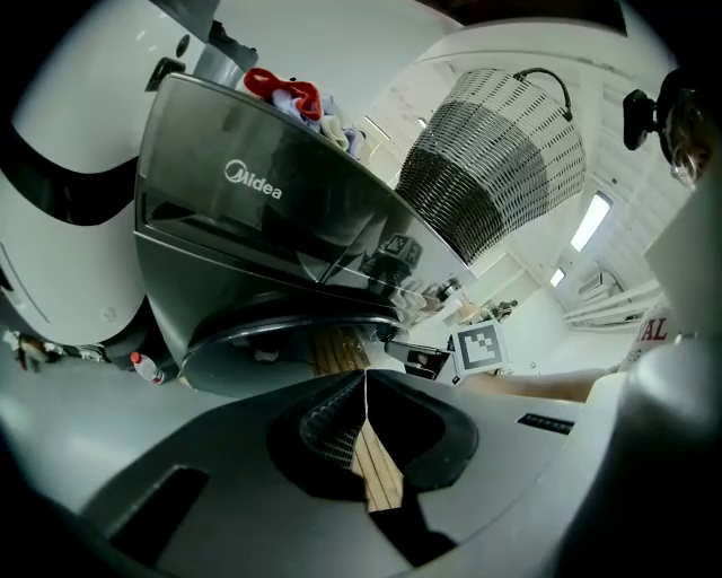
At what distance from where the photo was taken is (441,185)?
0.987 ft

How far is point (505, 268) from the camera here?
394.9 cm

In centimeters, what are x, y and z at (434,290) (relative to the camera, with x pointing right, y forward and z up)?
(14.0, 31.5, -0.5)

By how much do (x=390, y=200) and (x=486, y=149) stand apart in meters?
0.298

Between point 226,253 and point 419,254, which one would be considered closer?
point 226,253

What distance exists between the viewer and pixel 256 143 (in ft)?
0.266

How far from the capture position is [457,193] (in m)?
0.292

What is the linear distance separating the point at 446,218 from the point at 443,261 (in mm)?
133

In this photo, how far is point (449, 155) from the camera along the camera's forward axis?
0.900 feet

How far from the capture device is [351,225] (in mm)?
151

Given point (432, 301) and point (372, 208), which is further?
point (432, 301)

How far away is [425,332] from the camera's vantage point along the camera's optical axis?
8.619 ft

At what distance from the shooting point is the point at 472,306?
3.866 m

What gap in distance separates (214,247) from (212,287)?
0.162 ft

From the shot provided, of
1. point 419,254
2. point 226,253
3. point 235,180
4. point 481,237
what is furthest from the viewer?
point 481,237

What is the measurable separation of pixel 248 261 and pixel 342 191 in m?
0.106

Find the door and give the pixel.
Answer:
(282, 335)

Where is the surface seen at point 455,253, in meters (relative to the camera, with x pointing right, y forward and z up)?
(0.147, 0.248, 0.055)
